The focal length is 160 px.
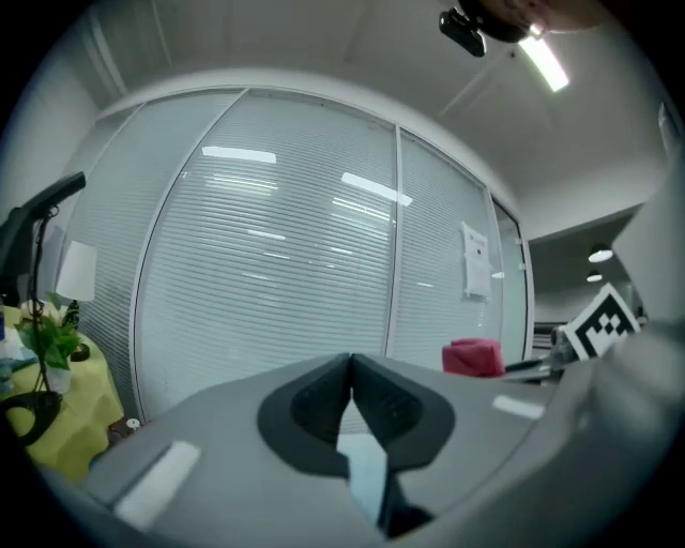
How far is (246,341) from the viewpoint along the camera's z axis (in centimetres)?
56.4

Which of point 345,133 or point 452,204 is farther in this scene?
point 452,204

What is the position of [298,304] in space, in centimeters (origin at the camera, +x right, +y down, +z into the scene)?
(-19.3, 12.9, 64.8)

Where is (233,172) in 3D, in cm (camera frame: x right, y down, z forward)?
(-53.8, -49.0, 62.0)

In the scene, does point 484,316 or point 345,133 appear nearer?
point 345,133

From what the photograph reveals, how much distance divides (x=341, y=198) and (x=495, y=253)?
60.20 inches

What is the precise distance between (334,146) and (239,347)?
1149 mm

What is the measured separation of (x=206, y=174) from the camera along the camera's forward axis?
22.60 inches

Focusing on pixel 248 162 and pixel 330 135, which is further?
pixel 330 135

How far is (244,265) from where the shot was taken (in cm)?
60.0

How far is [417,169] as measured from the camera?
3.303ft

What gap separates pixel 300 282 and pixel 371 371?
0.61 m

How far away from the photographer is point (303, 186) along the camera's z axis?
721mm

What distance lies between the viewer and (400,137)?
102.5cm

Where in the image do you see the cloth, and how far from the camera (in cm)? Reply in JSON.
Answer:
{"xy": [471, 356], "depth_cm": 14.8}

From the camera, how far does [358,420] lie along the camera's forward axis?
2.046 ft

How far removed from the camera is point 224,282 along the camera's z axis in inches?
22.33

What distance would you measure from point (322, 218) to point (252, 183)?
38.3 cm
